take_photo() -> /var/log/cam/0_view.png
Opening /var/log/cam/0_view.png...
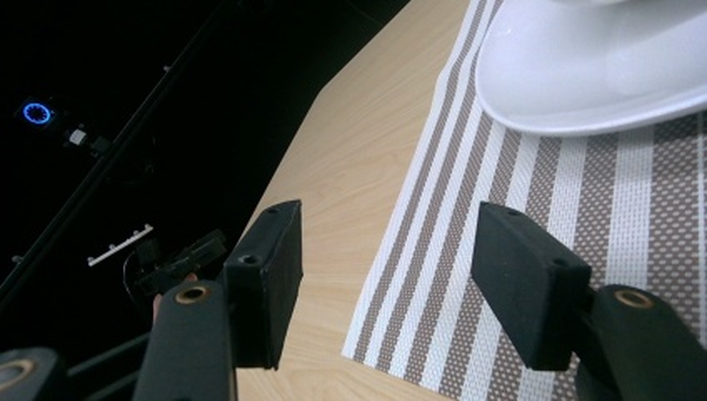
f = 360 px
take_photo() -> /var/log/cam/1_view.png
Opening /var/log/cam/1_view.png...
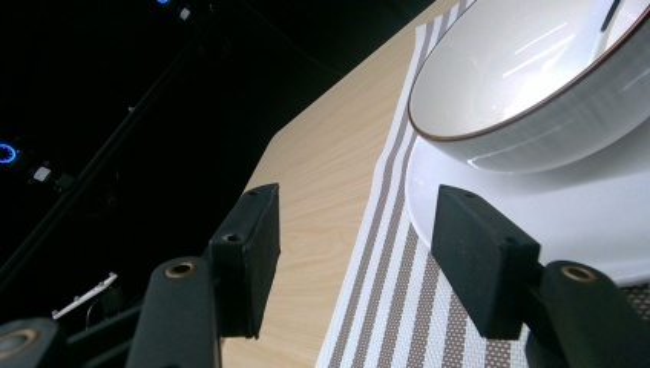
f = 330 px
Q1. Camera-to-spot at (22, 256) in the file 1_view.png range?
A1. 37.2 inches

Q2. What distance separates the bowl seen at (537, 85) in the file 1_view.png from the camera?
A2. 7.1 inches

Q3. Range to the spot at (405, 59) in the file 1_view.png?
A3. 16.7 inches

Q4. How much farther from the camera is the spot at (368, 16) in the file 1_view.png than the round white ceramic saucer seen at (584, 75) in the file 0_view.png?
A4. 54.4 inches

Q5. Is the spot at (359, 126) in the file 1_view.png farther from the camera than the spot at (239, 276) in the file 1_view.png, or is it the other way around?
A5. The spot at (359, 126) in the file 1_view.png

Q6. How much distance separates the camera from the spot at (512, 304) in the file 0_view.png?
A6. 3.2 inches

